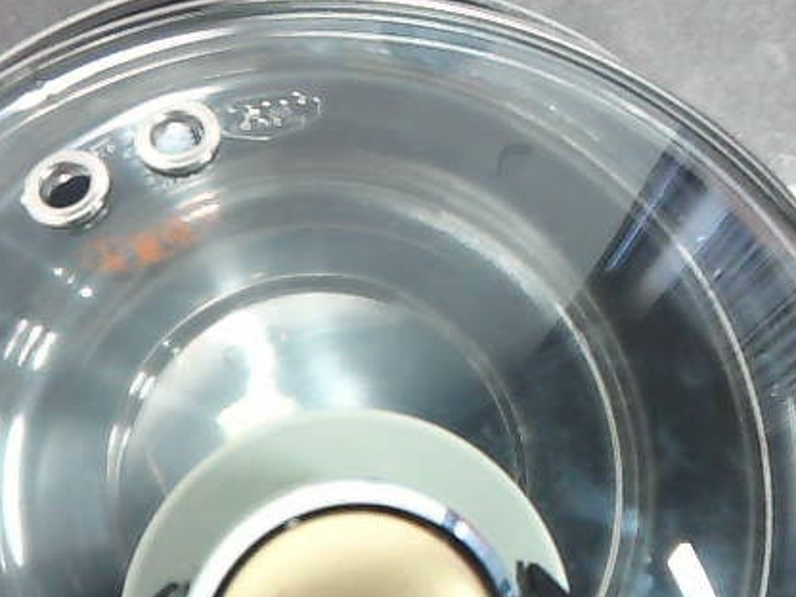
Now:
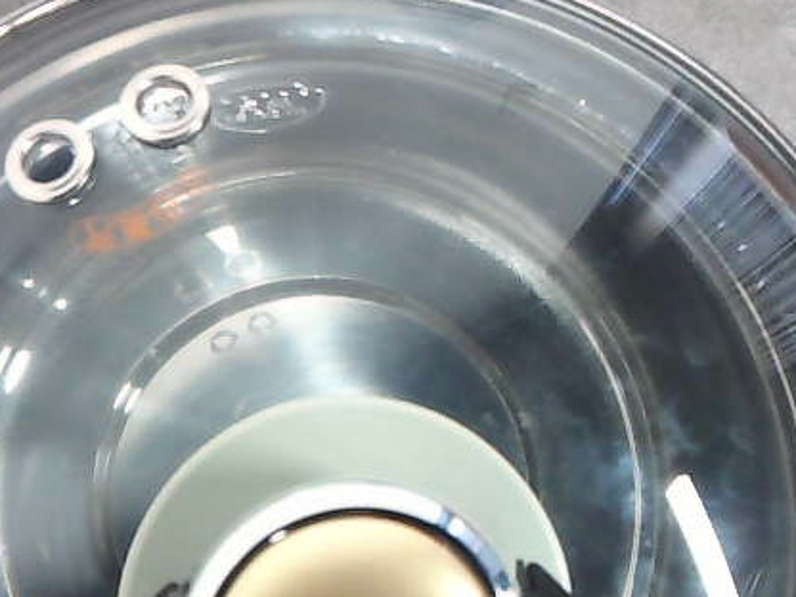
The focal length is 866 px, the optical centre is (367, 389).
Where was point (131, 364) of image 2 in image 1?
[146, 353]
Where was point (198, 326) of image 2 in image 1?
[209, 318]
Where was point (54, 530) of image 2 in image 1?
[73, 507]
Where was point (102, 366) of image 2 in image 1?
[118, 352]
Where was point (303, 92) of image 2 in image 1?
[301, 101]
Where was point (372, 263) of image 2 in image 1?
[369, 258]
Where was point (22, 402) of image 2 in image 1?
[45, 382]
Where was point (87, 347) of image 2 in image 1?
[105, 332]
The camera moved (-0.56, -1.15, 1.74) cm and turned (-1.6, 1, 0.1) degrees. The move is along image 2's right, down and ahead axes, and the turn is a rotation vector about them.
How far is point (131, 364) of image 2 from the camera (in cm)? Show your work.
In image 1: (146, 353)
Lens distortion: small
With the camera's turn undone = (146, 353) rotated by (1.6, -1, -0.1) degrees = (129, 329)
Disparity in y = 329 − 364 = -35 px
Pixels from centre = 329 − 389 = -60 px
Depth = (focal length × move down − pixels from centre × move ahead) / disparity = (866 × (-1.15) − (-60) × 1.74) / (-35) = (-995.9 − (-104.4)) / (-35) = -891.5 / (-35) = 25.5 cm
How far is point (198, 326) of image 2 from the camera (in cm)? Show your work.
In image 1: (209, 318)
Lens distortion: small
With the camera's turn undone = (209, 318) rotated by (1.6, -1, -0.1) degrees = (193, 294)
Disparity in y = 294 − 326 = -32 px
Pixels from centre = 294 − 389 = -95 px
Depth = (focal length × move down − pixels from centre × move ahead) / disparity = (866 × (-1.15) − (-95) × 1.74) / (-32) = (-995.9 − (-165.3)) / (-32) = -830.6 / (-32) = 26.0 cm
